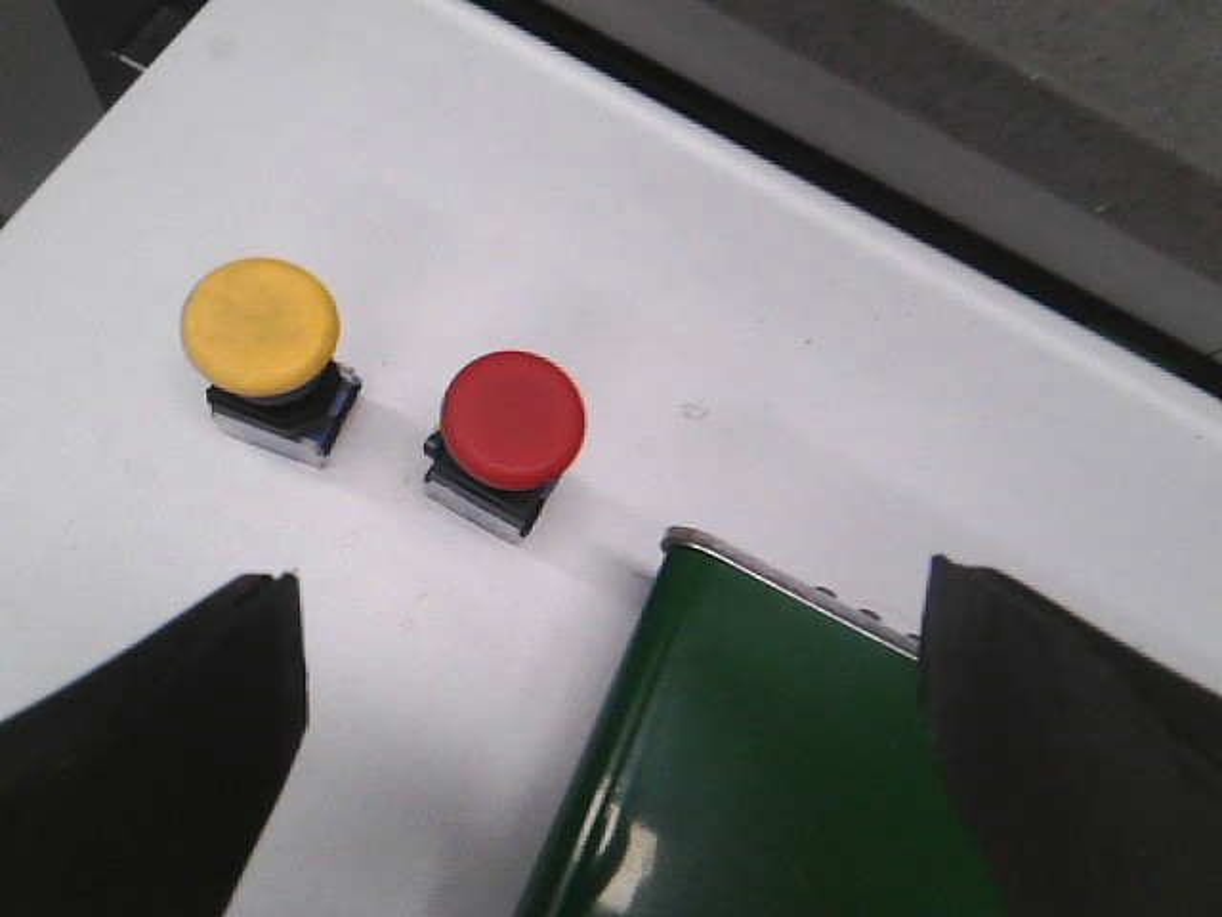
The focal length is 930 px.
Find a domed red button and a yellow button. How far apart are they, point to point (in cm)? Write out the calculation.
Domed red button: at (510, 411), depth ≈ 24.6 cm
Yellow button: at (260, 319), depth ≈ 24.2 cm
Gap across the image ≈ 6.8 cm
Depth gap = 24.6 − 24.2 = 0.4 cm
Total distance = √(gap across the image² + depth gap²) = √(6.8² + 0.4²) = 6.8 cm
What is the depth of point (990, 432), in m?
0.362
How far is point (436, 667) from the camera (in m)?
0.290
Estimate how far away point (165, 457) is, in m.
0.296
